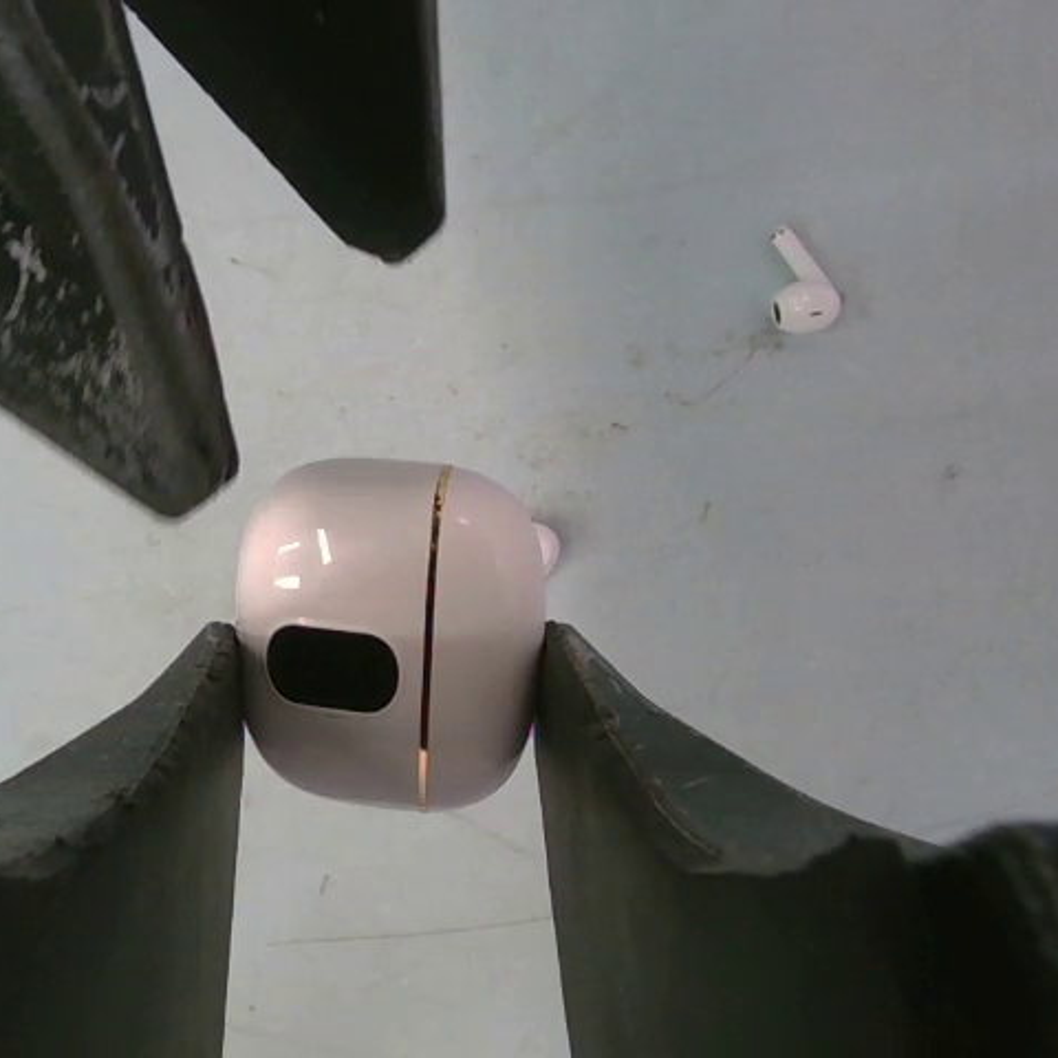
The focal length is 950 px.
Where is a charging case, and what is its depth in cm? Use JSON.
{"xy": [393, 635], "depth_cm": 12.8}
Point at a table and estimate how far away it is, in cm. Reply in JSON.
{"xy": [999, 664], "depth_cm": 29.5}
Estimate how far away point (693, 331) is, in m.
0.281
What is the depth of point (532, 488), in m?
0.285
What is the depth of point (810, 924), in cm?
4.7
